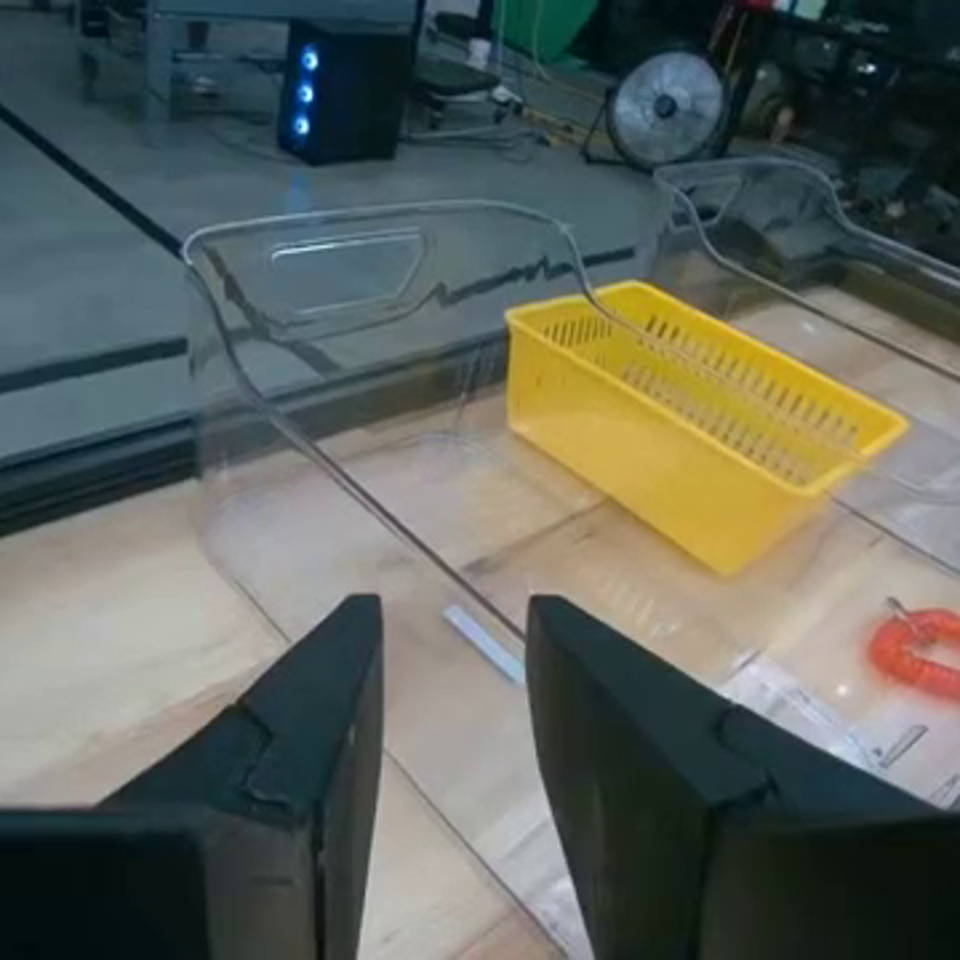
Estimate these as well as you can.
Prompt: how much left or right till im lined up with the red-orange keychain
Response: Right by 208 mm

